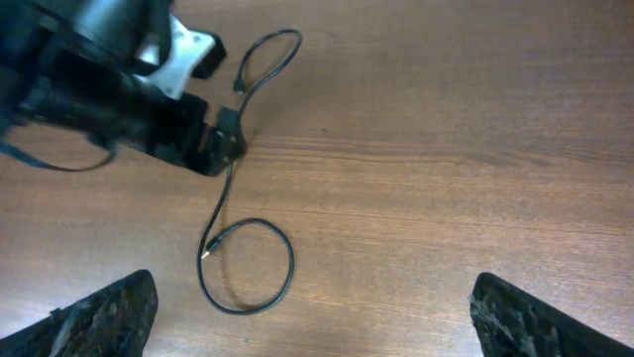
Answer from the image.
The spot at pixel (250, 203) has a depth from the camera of 17.5 inches.
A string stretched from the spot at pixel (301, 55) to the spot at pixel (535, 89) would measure 12.6 inches.
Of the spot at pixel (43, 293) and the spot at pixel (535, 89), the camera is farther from the spot at pixel (43, 293).
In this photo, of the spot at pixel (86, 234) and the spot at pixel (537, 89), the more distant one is the spot at pixel (86, 234).
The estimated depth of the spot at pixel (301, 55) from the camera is 19.4 inches.
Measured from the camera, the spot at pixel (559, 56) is 16.0 inches away.
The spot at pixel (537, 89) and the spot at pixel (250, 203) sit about 15.7 inches from each other.
